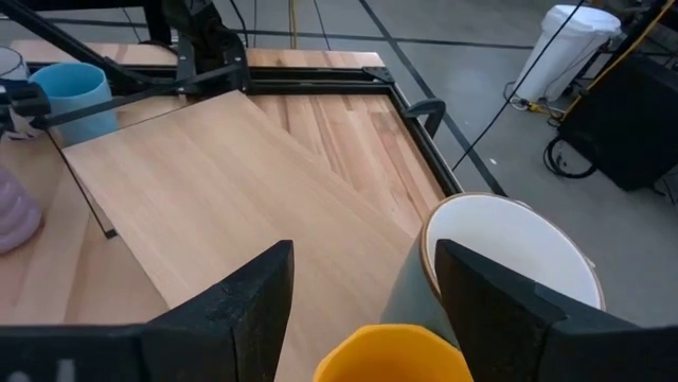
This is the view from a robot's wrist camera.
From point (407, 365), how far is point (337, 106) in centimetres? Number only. 58.9
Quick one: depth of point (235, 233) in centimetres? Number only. 30.0
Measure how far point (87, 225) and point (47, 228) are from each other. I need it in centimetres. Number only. 4.3
